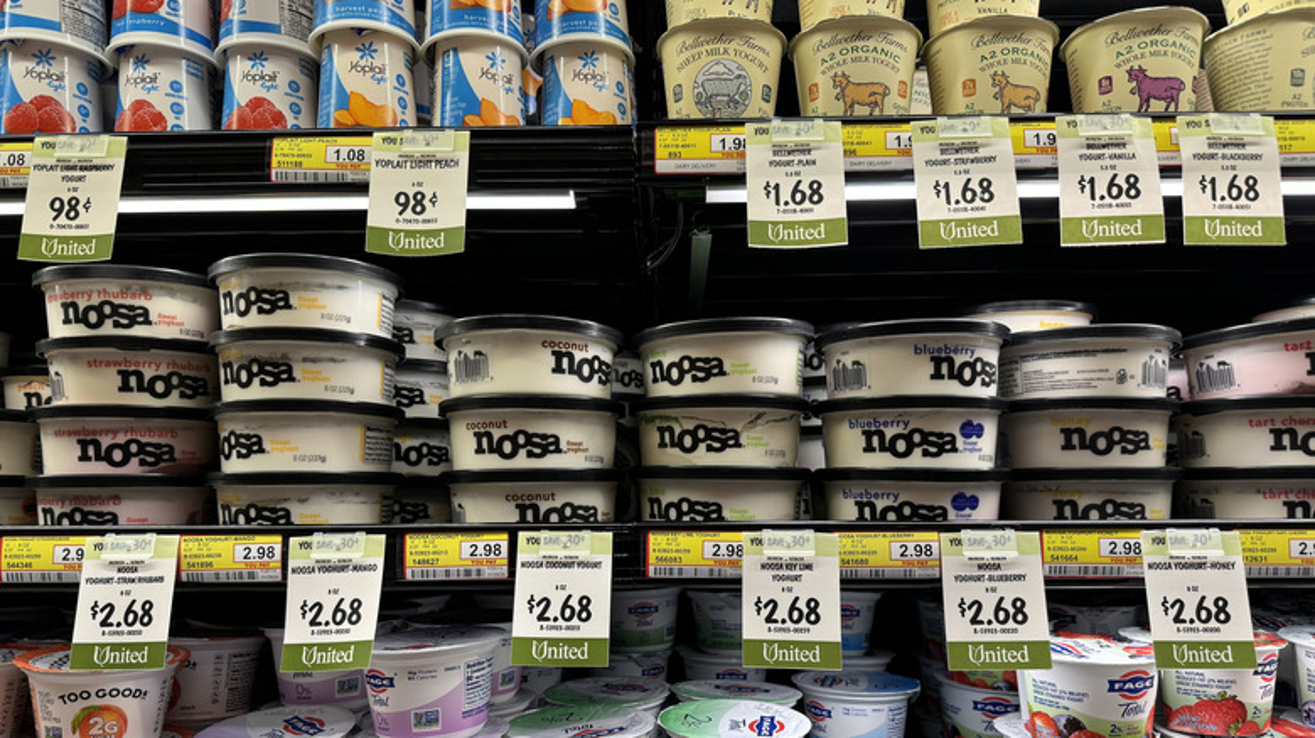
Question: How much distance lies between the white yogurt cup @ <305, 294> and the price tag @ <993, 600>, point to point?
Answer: Around 46.2 cm.

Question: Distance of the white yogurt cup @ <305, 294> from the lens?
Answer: Around 57.0 cm.

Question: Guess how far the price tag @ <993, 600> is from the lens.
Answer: Around 52.0 cm.

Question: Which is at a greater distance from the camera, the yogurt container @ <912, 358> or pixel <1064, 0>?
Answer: Pixel <1064, 0>.

